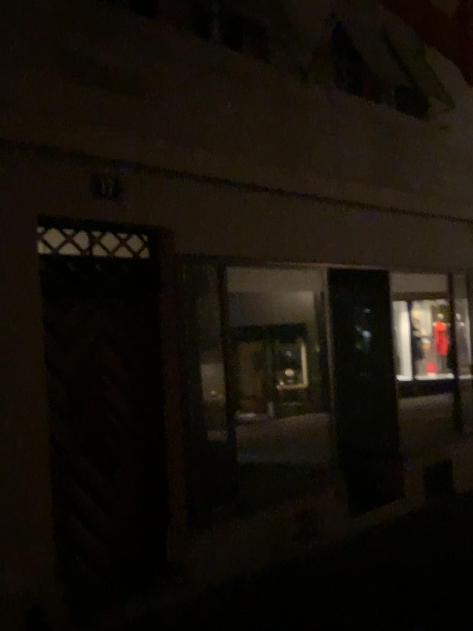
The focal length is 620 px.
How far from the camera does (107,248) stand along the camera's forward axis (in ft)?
13.7

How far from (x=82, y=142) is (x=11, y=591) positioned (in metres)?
2.55

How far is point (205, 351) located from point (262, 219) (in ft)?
3.90

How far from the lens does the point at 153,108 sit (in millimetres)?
4122

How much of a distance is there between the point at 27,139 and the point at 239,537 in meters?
3.05

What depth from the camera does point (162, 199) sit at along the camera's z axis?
13.7 feet

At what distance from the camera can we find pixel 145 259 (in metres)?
4.34

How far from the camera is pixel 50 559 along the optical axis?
349 cm

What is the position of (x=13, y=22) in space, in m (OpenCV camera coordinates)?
(-1.25, -1.65, 3.45)

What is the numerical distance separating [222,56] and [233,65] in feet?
0.44

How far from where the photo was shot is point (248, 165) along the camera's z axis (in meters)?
4.75

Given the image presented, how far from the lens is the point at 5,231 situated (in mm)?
3368

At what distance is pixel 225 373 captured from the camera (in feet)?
14.8

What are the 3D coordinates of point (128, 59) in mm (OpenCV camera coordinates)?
(-707, -1667, 4016)

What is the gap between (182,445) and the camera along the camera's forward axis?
422cm

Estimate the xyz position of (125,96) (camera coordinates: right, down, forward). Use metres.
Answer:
(-0.72, -1.41, 3.96)
